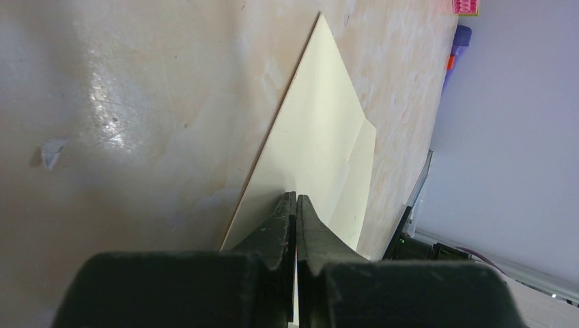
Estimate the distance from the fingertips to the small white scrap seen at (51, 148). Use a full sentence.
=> Measured at the fingertips, my distance to the small white scrap seen at (51, 148) is 4.1in.
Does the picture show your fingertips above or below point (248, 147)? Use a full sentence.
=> In the picture, the fingertips are below point (248, 147).
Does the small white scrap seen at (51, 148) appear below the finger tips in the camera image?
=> No.
